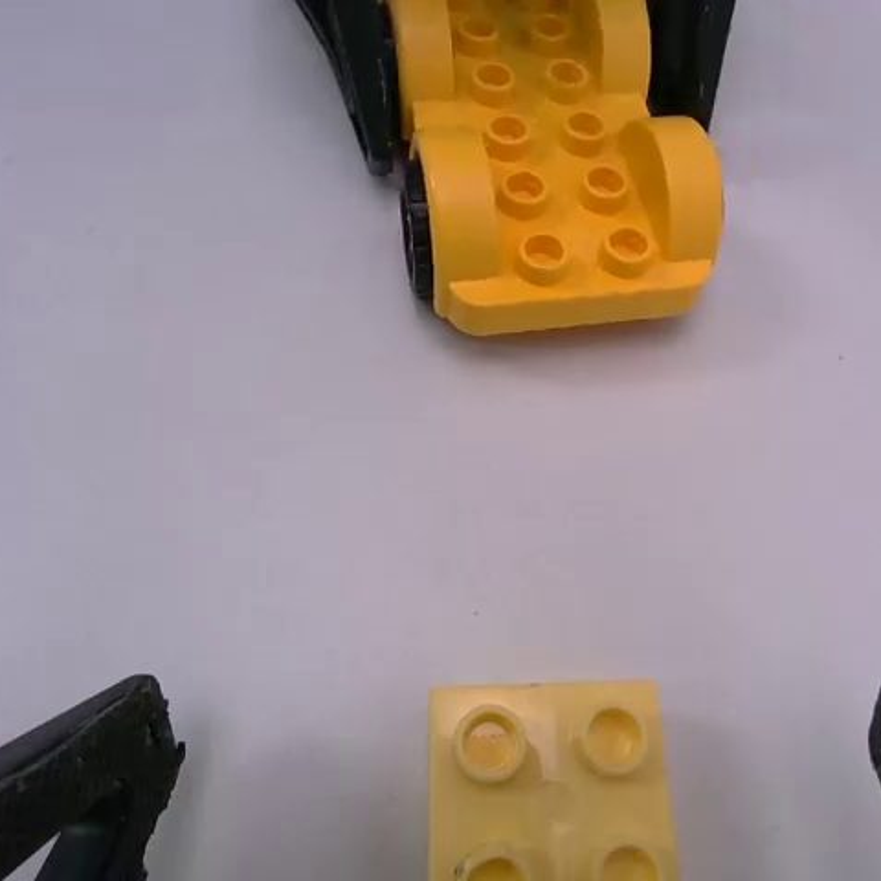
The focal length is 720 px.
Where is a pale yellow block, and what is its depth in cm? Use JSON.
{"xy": [555, 780], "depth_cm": 9.3}
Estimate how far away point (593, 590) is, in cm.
12.7
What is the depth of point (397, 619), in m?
0.121
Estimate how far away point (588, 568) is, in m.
0.129
